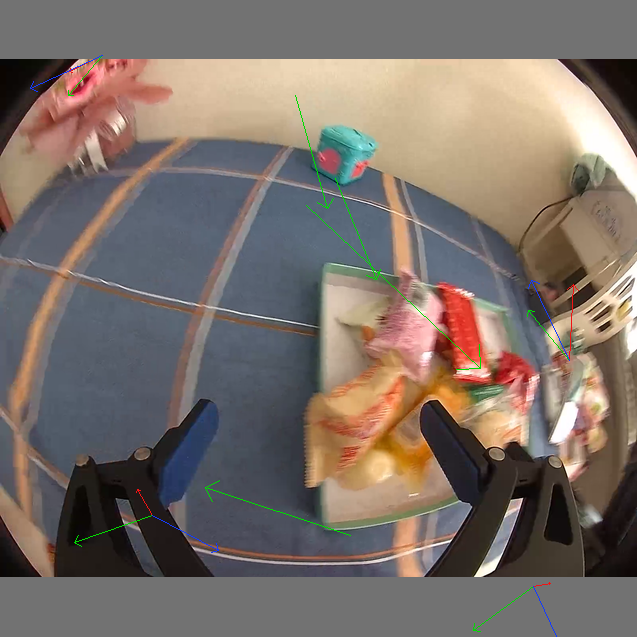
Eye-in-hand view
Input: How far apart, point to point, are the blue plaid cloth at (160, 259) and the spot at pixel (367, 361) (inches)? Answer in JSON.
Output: {"value_in": 9.6}
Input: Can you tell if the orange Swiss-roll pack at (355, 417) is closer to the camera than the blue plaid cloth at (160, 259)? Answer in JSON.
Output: {"value": true}
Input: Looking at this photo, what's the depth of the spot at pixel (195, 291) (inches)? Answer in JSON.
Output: {"value_in": 8.5}
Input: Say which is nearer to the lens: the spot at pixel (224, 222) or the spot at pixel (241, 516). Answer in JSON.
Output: {"value": "spot at pixel (241, 516)"}
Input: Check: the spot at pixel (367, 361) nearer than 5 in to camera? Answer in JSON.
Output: {"value": false}
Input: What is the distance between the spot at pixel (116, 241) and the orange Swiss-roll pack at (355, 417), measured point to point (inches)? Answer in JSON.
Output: {"value_in": 12.8}
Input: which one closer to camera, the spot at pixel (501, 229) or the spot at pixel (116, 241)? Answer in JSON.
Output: {"value": "spot at pixel (116, 241)"}
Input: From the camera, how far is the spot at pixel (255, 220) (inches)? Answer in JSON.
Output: {"value_in": 10.5}
